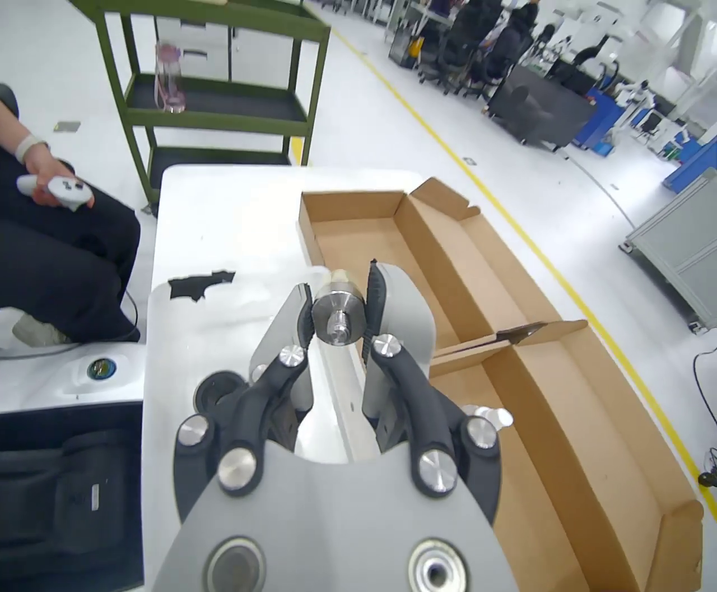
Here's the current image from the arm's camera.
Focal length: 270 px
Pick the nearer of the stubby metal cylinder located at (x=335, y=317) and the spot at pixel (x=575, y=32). The stubby metal cylinder located at (x=335, y=317), I think.
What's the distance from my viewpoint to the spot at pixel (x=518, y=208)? 189.1 cm or so.
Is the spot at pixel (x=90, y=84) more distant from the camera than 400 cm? No
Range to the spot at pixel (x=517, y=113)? Approximately 270.2 cm.
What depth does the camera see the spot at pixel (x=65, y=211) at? The depth is 49.1 cm.
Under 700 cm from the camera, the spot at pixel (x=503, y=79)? Yes
